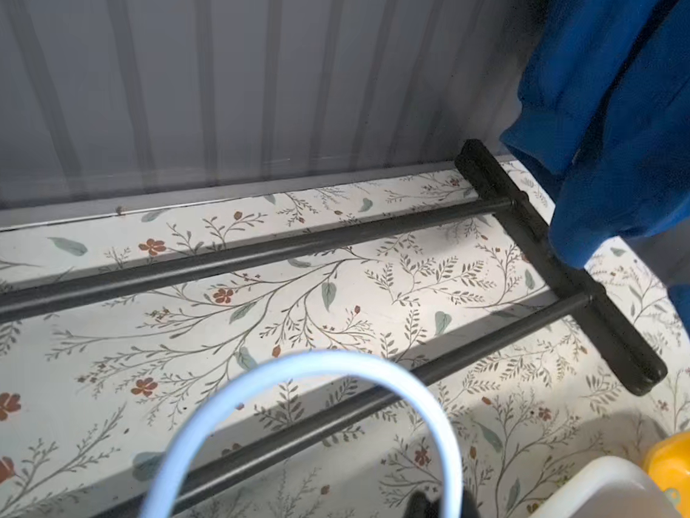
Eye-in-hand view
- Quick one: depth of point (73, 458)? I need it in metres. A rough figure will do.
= 0.30
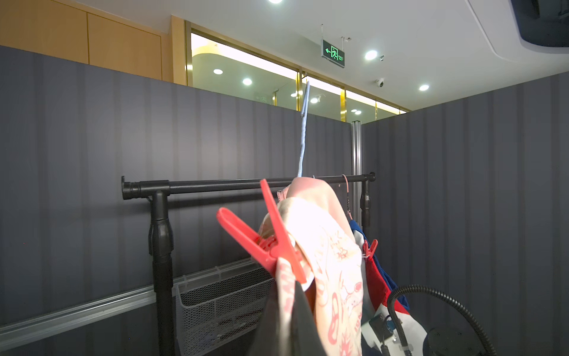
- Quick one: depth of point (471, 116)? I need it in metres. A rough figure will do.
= 0.63
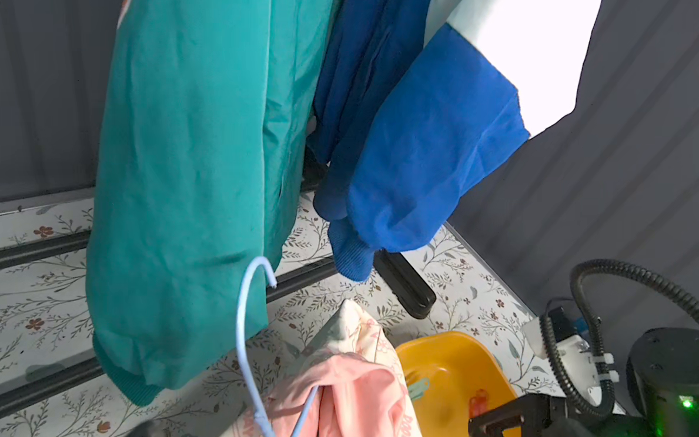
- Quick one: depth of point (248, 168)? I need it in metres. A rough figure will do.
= 0.18
